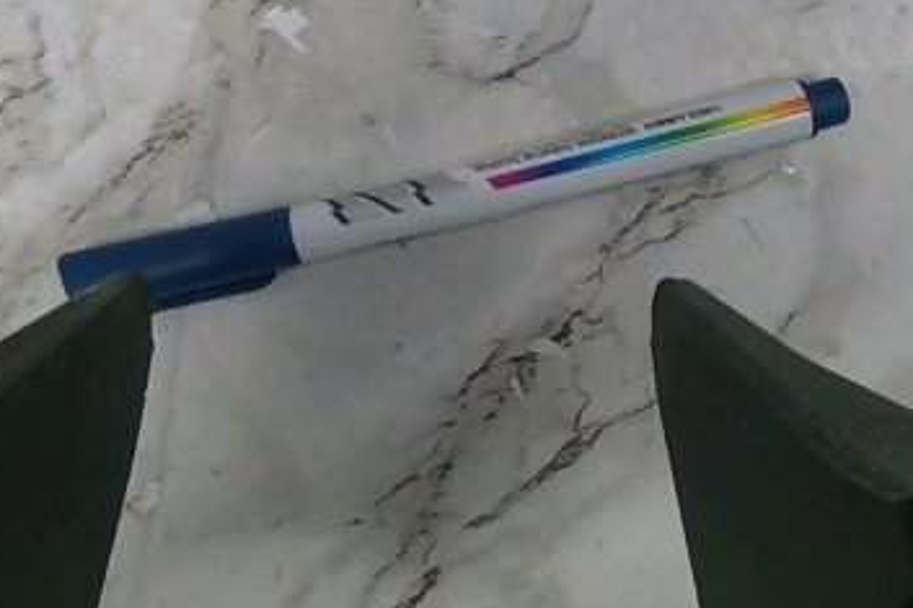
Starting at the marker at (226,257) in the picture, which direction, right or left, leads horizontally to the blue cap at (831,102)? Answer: right
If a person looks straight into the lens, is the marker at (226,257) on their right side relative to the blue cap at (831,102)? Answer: yes
